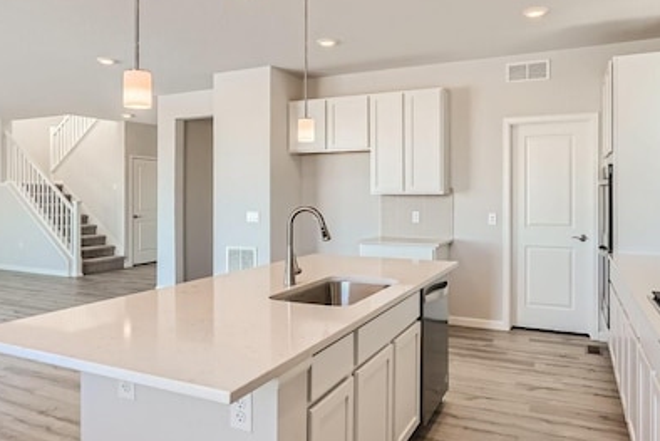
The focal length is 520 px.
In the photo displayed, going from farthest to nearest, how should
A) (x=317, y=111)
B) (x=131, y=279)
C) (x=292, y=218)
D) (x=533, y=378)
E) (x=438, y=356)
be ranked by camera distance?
(x=131, y=279)
(x=317, y=111)
(x=533, y=378)
(x=438, y=356)
(x=292, y=218)

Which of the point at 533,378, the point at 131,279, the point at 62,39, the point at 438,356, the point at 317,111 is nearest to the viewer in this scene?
the point at 438,356

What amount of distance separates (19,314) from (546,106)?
5977mm

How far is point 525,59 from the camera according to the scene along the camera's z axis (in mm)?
4881

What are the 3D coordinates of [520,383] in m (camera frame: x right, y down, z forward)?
(1.33, 1.14, 3.68)

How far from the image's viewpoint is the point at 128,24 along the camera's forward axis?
4.07 meters

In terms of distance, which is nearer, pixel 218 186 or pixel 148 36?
pixel 148 36

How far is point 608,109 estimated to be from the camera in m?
3.93

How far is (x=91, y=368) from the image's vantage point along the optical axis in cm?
137

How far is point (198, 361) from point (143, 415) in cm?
45

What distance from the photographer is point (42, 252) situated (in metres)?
8.85

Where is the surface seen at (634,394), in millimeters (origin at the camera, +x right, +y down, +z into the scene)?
(1453, 832, 2515)

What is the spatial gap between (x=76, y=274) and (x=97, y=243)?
43.6 inches

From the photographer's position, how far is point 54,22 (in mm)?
4055

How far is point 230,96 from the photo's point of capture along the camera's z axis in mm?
5555

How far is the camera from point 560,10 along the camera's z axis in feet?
12.3

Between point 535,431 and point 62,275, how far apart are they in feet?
26.0

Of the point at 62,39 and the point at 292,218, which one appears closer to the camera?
the point at 292,218

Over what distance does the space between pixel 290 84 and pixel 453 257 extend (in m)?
2.53

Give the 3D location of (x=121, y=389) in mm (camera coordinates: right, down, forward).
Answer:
(-684, 554, 1708)

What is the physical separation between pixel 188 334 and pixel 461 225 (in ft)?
13.0

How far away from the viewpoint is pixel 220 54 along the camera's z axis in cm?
487

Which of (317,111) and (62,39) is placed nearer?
(62,39)
